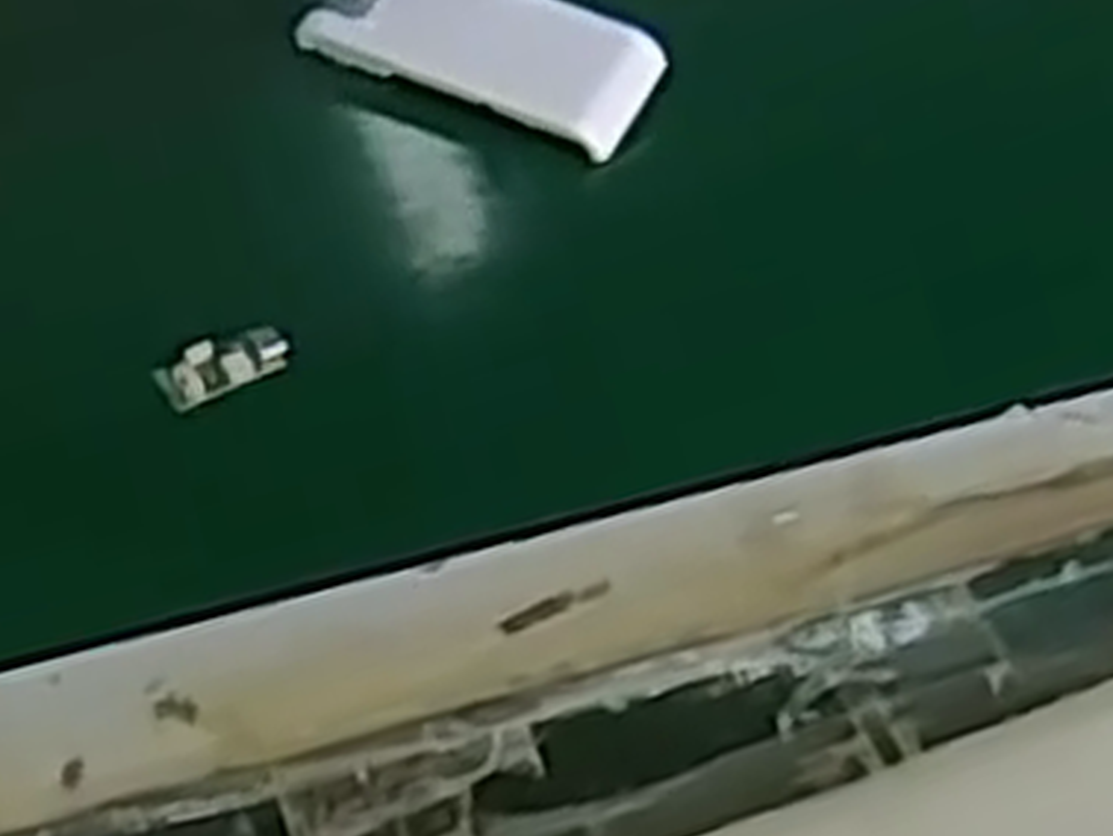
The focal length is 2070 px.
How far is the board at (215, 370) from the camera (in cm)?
52.1
